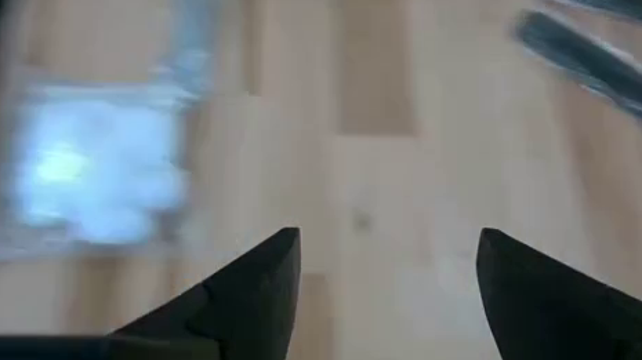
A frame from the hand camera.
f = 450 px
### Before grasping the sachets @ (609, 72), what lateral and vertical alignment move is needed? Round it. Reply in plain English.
15 cm right and 1 cm up, roughly.

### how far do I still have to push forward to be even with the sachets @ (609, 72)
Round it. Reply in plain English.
Approximately 19 cm.

